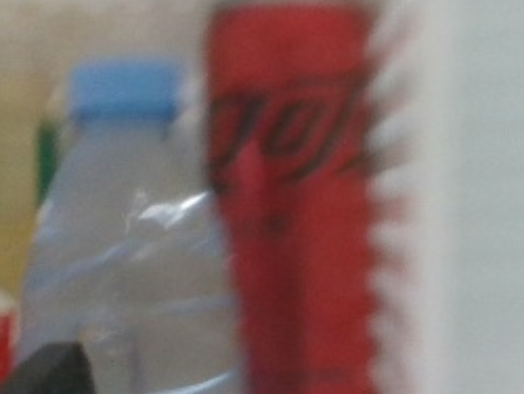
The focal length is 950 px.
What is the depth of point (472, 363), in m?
0.360
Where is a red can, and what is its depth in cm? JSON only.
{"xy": [286, 47], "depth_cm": 30.2}
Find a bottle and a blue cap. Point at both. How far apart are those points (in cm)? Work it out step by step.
Bottle: pixel (126, 292), depth: about 23.7 cm
Blue cap: pixel (122, 89), depth: about 25.0 cm
Offset across the image: about 5.2 cm
Depth offset = 25.0 - 23.7 = 1.3 cm
Distance = sqrt(offset across the image^2 + depth offset^2) = sqrt(5.2^2 + 1.3^2) = 5.4 cm
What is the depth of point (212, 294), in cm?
24.7
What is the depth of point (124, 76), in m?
0.250
